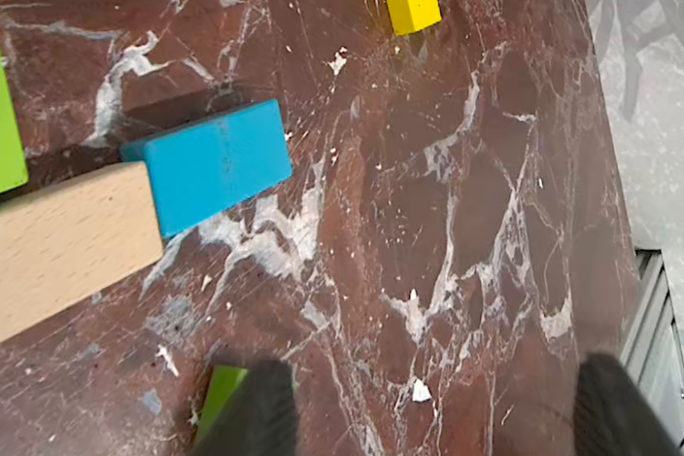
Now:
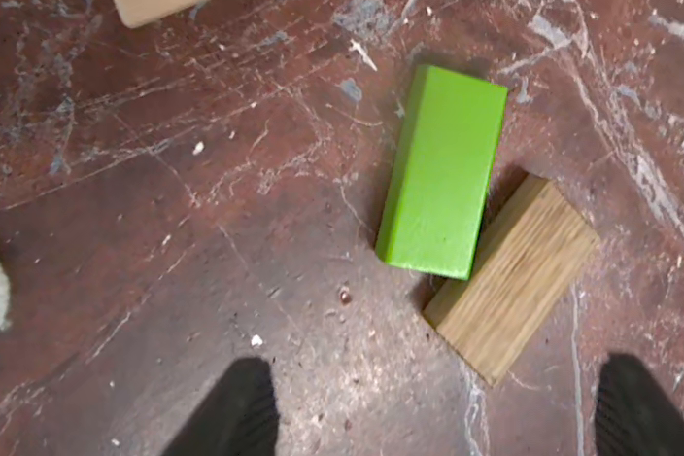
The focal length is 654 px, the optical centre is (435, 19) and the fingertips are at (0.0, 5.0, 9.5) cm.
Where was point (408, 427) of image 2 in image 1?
out of view
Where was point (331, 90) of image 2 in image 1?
[133, 406]
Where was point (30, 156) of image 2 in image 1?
out of view
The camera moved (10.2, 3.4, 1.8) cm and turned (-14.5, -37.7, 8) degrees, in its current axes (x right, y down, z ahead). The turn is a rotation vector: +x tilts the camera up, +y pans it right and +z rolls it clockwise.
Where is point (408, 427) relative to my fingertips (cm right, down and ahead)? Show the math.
Same point in image 1: out of view, so can't triangulate
Estimated depth ~ 21.7 cm
Right of the camera ~ -0.9 cm
Down from the camera ~ 12.7 cm
Offset = (right, down, depth) - fingertips = (-0.9, 12.7, 21.7) - (0.0, 5.0, 9.5) = (-0.9, 7.7, 12.2) cm
Between the fingers? no
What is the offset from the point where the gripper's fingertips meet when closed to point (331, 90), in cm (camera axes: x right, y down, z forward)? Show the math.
Same point in image 1: (133, 406)
Lens distortion: small
Corrected for the turn = (133, 406) rotated by (14.5, 37.7, -8) degrees = (631, 196)
Disparity in x = 631 - 331 = 300 px
Pixels from centre = 631 - 435 = 196 px
Depth = (focal length * move right - pixels from centre * move ahead) / disparity = (654 * 10.2 - 196 * 1.8) / 300 = (6670.8 - 352.8) / 300 = 6318 / 300 = 21.1 cm
Right of the camera = (x - centre x) * depth / focal length = (331 - 435) * 21.1 / 654 = -3.4 cm
Down from the camera = (y - centre y) * depth / focal length = (90 - 19) * 21.1 / 654 = 2.3 cm
Offset = (right, down, depth) - fingertips = (-3.4, 2.3, 21.1) - (0.0, 5.0, 9.5) = (-3.4, -2.7, 11.6) cm
Between the fingers? no
